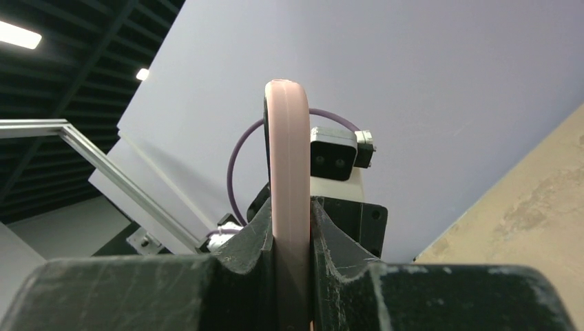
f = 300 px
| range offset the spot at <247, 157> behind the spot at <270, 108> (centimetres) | 78.2 |
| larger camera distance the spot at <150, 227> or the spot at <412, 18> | spot at <150, 227> |
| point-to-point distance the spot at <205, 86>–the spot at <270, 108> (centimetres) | 84.4 |
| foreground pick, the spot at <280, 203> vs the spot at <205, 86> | spot at <280, 203> |
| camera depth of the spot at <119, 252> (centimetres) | 110.8 |
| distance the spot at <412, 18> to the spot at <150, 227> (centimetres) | 100.6 |
